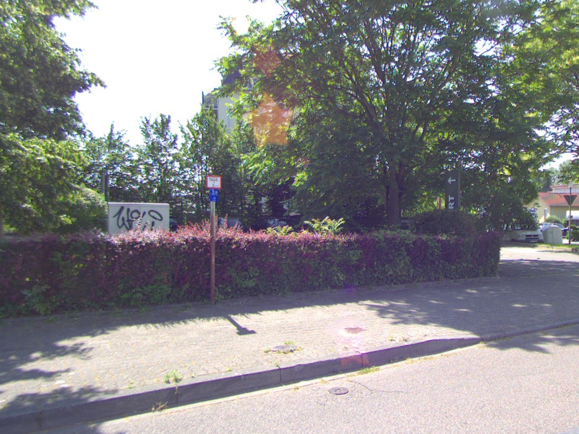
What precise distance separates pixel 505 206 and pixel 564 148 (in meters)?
5.68

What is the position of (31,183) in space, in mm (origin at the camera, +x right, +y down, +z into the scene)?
(-4863, -603, 8776)

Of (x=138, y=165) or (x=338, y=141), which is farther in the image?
(x=138, y=165)

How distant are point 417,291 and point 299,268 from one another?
2.53 m

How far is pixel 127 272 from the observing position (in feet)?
22.6

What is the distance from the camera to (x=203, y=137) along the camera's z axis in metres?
29.4

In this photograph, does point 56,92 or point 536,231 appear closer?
point 56,92

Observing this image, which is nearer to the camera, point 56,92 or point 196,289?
point 196,289

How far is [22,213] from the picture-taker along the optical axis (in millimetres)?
8380

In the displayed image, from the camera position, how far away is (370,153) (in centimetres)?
1414

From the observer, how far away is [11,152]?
8.40 metres

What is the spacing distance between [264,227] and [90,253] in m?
2.89

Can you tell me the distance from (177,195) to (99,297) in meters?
23.8

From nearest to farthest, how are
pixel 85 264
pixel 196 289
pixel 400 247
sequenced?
pixel 85 264 < pixel 196 289 < pixel 400 247

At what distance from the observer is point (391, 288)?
350 inches

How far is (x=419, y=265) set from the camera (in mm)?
9870

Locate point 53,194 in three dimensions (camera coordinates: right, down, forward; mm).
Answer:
(-4754, -446, 9347)

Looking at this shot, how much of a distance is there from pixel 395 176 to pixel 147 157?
1996cm

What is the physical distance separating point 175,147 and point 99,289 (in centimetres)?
2433

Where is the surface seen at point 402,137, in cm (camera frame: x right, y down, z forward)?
(328, -220, 1248)

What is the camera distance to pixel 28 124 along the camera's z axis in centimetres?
754

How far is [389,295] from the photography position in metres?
8.39

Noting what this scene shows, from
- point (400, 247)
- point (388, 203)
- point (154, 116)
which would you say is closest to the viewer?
point (400, 247)
